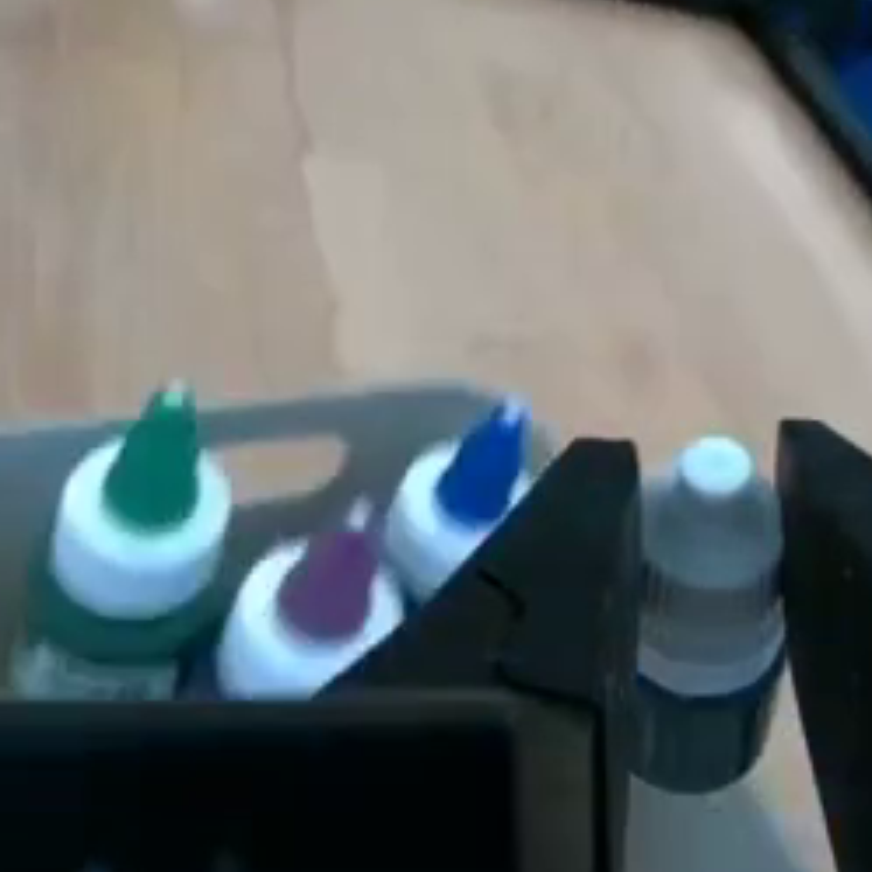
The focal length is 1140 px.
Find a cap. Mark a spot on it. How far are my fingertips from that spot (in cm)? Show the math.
Where the fingertips would meet: pixel (704, 462), depth: about 10.9 cm
Cap: pixel (474, 481), depth: about 20.9 cm
Forward = object depth - fingertip depth = 20.9 - 10.9 = 10.0 cm
Right of the fingertips: about -3.2 cm
Down from the fingertips: about 2.1 cm
Total distance = sqrt(forward^2 + right^2 + down^2) = sqrt(10.0^2 + (-3.2)^2 + 2.1^2) = 10.7 cm
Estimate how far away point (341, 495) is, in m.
0.26
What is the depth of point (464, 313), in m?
0.42
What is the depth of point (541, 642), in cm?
6.4
